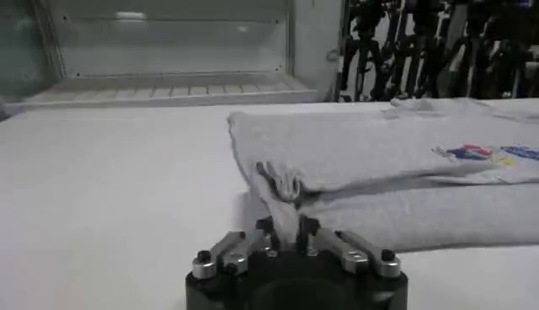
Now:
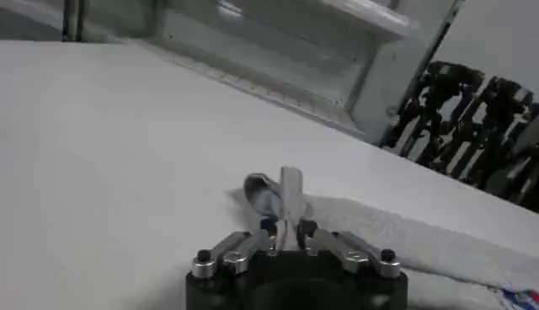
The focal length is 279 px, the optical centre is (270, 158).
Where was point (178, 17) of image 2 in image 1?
[76, 50]
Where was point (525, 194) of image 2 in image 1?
[472, 80]
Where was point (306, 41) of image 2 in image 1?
[221, 21]
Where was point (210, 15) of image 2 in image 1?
[110, 33]
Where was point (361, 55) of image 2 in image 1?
[280, 13]
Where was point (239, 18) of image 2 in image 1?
[142, 23]
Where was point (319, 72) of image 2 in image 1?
[247, 47]
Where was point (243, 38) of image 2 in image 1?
[156, 44]
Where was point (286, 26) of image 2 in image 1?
[194, 14]
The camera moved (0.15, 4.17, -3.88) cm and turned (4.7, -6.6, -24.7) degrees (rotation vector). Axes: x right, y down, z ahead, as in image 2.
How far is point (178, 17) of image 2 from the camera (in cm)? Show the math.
Same point in image 1: (76, 50)
Lens distortion: small
With the camera's turn undone = (76, 50) rotated by (-4.7, 6.6, 24.7) degrees = (176, 23)
Disparity in y = 23 - 17 = 6 px, too small to triangulate
Estimated depth ≈ 118.4 cm
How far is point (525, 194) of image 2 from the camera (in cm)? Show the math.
Same point in image 1: (472, 80)
Lens distortion: small
With the camera's turn undone = (472, 80) rotated by (-4.7, 6.6, 24.7) degrees = (534, 203)
Disparity in x = 534 - 525 = 9 px, too small to triangulate
Estimated depth ≈ 115.5 cm
